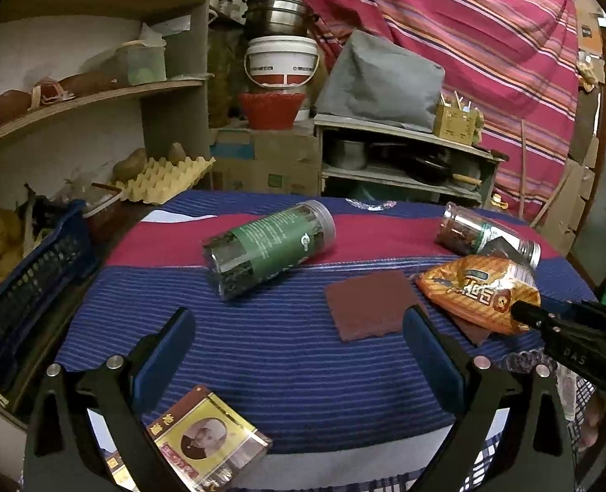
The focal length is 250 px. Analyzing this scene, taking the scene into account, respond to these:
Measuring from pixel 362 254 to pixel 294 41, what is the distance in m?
0.920

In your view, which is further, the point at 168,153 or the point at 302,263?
the point at 168,153

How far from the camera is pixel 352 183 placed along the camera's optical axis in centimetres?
102.4

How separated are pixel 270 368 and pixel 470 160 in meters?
1.063

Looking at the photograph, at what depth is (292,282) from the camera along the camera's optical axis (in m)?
0.246

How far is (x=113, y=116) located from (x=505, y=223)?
1.010m

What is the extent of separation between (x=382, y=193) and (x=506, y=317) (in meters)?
0.931

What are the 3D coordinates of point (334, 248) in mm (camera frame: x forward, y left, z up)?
(291, -36, -3)

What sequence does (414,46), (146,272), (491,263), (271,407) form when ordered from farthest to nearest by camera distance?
(414,46)
(146,272)
(491,263)
(271,407)

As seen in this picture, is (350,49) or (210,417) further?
(350,49)

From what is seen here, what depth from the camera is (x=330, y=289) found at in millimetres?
227

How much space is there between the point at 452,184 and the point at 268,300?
987 millimetres

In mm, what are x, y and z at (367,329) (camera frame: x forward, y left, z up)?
(195, -53, -68)

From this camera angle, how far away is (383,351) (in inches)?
7.28

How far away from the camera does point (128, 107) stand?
58.8cm

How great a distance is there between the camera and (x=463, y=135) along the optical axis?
76.5 cm

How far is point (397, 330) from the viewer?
0.655 feet

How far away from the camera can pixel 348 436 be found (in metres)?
0.129

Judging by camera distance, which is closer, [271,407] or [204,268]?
[271,407]

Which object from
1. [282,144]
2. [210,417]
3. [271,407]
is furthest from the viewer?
[282,144]

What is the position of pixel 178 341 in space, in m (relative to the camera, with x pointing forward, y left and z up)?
(0.090, 0.051, -0.039)

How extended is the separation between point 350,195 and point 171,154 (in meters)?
0.716

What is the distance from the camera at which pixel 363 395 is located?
154 millimetres
